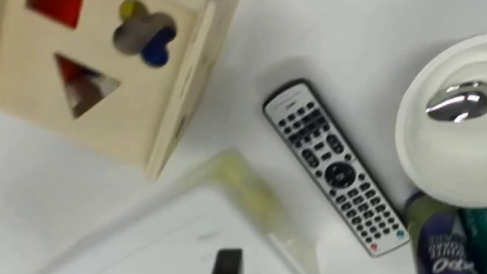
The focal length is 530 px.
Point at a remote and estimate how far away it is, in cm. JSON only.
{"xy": [295, 111], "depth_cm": 48.2}
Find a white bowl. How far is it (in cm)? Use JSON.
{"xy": [482, 162], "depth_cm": 48.9}
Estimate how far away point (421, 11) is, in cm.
44.8
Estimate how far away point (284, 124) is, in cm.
49.0
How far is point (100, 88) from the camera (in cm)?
37.6
